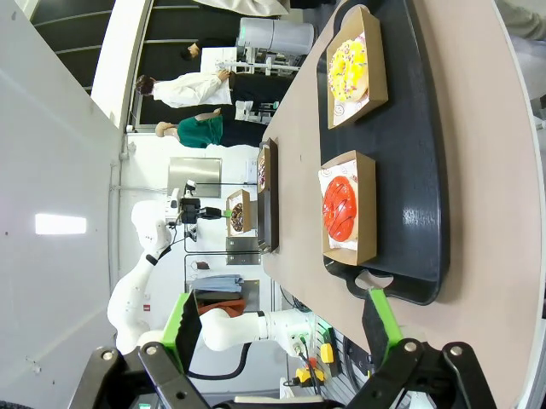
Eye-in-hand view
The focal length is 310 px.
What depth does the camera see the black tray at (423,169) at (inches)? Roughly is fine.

11

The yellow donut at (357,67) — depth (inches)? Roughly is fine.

14

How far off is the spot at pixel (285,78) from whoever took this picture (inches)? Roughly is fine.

99

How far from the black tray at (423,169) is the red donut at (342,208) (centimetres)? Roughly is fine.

13

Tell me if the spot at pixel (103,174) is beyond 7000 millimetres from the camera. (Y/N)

N.

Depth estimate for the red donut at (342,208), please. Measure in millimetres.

400

